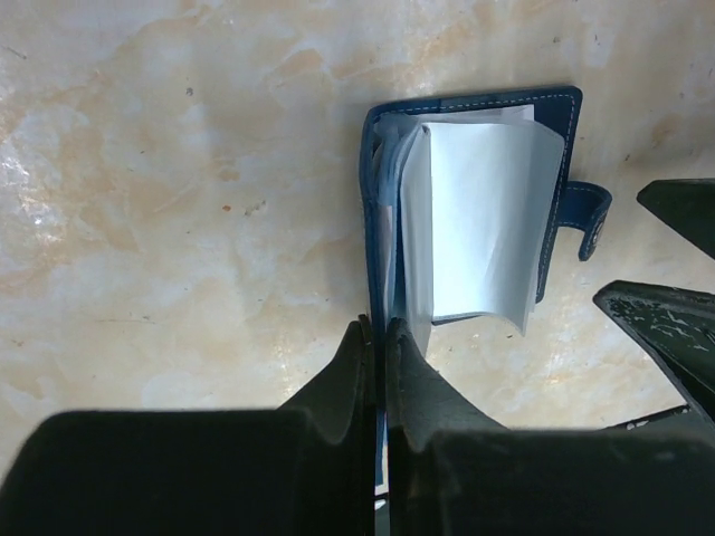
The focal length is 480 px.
The depth of the spot at pixel [333, 208] is 18.7 cm.
The estimated depth of the spot at pixel [431, 199] from the camera is 18.5 cm.
From where the picture was taken, the spot at pixel [676, 59] is about 18.7 cm away.
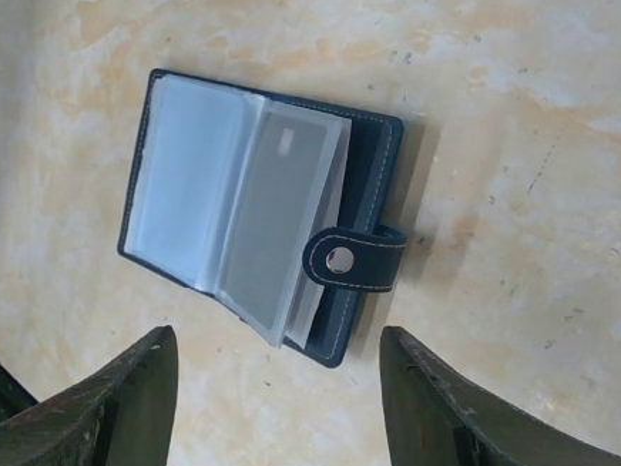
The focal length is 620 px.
The depth of the spot at pixel [249, 446] is 29.6 cm.
The estimated depth of the spot at pixel [299, 197] from the camera is 25.3 cm.
From where the picture was taken, the spot at pixel [106, 101] is about 35.9 cm away.
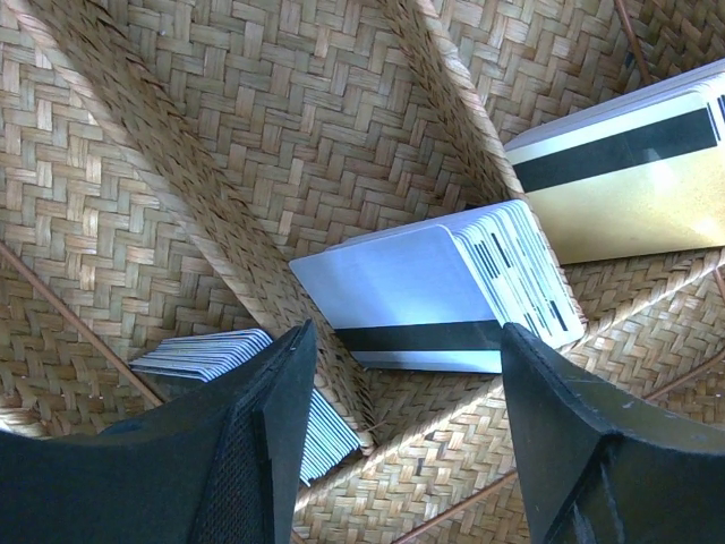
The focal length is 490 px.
The depth of the spot at pixel [682, 516] is 5.2 cm.
The estimated depth of the spot at pixel [563, 52] from the camera is 18.9 cm.
From where the picture was taken, the spot at pixel [142, 354] is about 22.2 cm away.
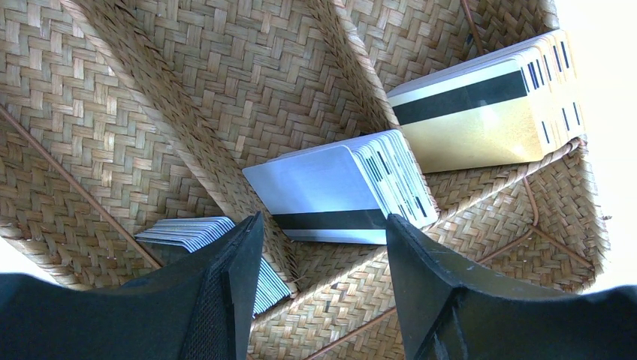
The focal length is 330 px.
The depth of the spot at pixel [459, 206] is 16.8 cm.
The estimated depth of the spot at pixel [556, 106] from the camera is 15.3 cm.
From where the picture was taken, the spot at pixel [418, 344] is about 9.7 cm away.
